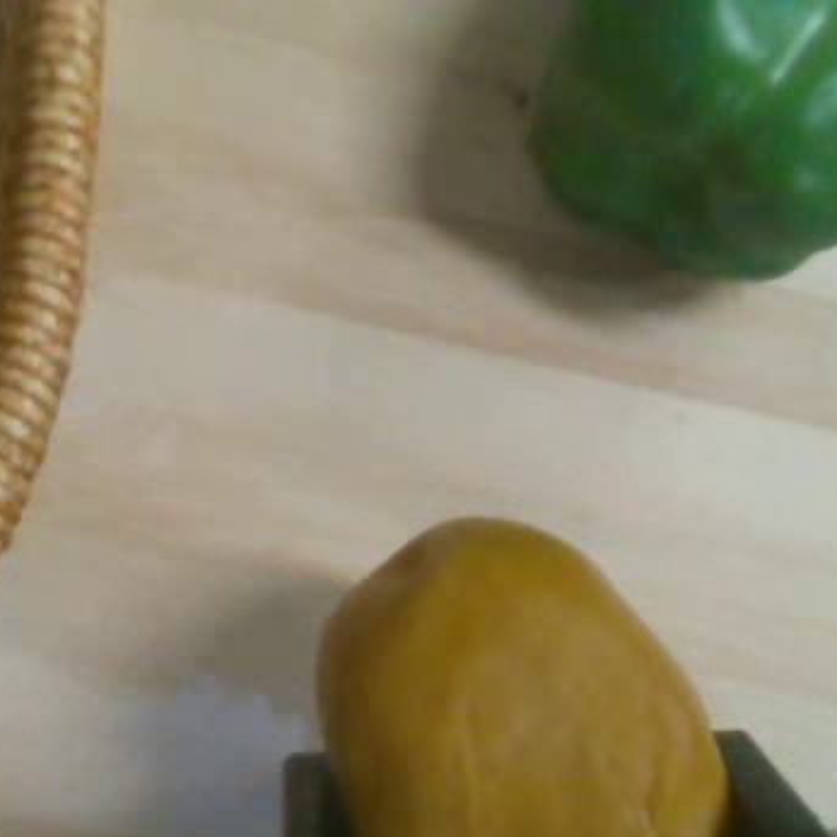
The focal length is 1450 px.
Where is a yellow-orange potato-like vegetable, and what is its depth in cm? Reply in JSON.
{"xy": [529, 763], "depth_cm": 15.8}
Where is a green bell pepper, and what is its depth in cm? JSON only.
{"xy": [751, 107], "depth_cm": 21.8}
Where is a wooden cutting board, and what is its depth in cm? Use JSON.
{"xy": [399, 459], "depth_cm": 25.3}
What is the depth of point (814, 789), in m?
0.255
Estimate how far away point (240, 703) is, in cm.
24.6
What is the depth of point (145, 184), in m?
0.253
